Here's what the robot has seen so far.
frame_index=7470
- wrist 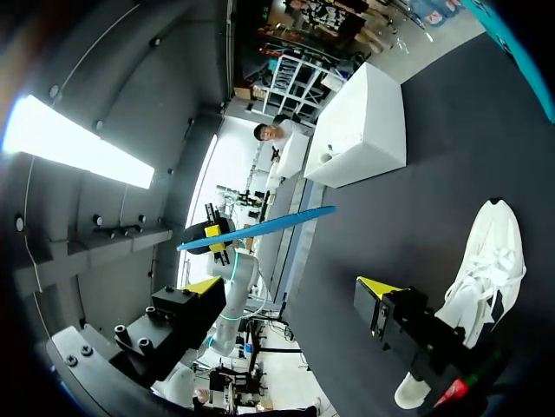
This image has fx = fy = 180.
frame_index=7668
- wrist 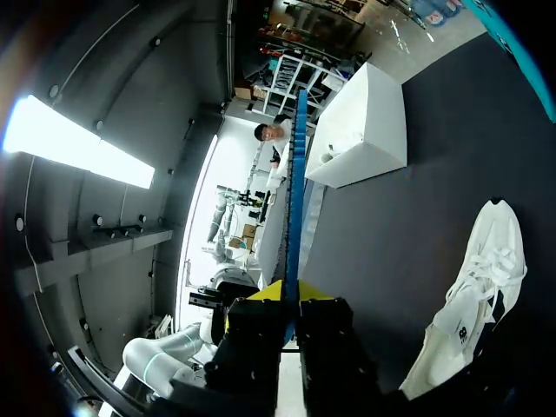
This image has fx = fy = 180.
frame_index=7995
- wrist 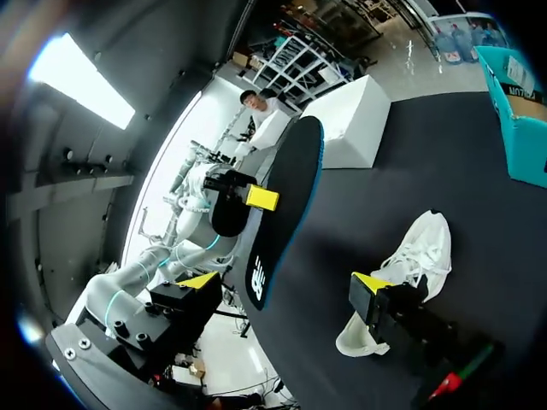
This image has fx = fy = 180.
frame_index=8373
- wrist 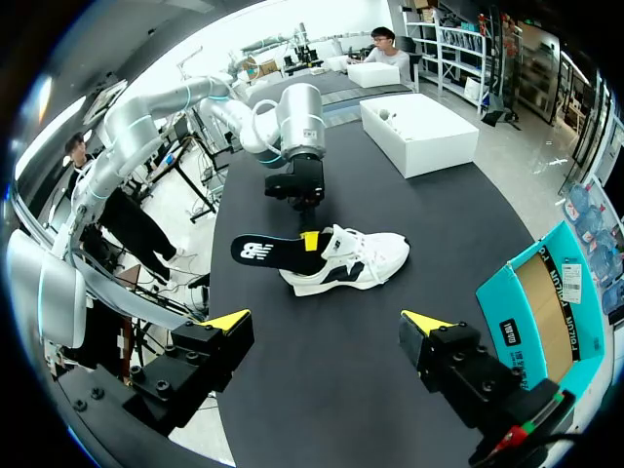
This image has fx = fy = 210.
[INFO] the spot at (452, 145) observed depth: 0.50 m
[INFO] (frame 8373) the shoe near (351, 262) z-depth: 0.41 m
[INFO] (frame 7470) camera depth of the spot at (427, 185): 0.29 m
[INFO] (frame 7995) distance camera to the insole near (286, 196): 0.20 m
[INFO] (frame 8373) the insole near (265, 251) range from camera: 0.38 m
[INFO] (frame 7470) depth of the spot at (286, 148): 1.53 m
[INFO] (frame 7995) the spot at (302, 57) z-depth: 2.97 m
